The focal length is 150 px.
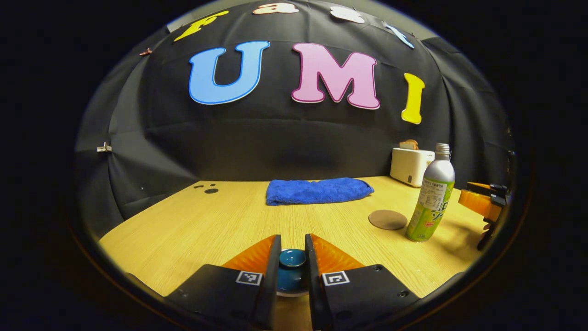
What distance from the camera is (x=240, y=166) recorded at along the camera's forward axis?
53.7 centimetres

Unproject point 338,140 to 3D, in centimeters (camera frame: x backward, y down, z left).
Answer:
(-51.1, -11.7, -16.3)

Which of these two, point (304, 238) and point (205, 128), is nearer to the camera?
point (304, 238)

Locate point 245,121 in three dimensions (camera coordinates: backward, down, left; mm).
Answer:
(-467, -188, 170)

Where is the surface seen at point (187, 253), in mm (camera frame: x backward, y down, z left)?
(-150, 153, 172)

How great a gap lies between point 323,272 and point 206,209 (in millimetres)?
358

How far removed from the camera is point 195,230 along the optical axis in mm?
222

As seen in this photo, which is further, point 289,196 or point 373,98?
point 373,98

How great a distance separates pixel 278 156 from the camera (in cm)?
52.3

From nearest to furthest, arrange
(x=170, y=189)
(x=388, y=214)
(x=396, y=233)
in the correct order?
1. (x=396, y=233)
2. (x=388, y=214)
3. (x=170, y=189)

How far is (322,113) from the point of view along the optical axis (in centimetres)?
46.9

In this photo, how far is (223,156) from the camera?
1.680 ft

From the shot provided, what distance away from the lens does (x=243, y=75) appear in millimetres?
402

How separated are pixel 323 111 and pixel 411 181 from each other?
45.5cm

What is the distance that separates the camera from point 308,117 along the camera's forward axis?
0.47 meters

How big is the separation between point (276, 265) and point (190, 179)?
650 millimetres

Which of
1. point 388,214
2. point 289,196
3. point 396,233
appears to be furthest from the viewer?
point 289,196

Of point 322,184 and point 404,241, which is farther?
point 322,184

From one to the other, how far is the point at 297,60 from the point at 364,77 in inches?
10.32

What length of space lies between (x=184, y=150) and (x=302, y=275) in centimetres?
63.7

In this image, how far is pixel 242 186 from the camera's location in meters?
0.53

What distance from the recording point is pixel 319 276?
66 millimetres

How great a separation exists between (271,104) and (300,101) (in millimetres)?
99
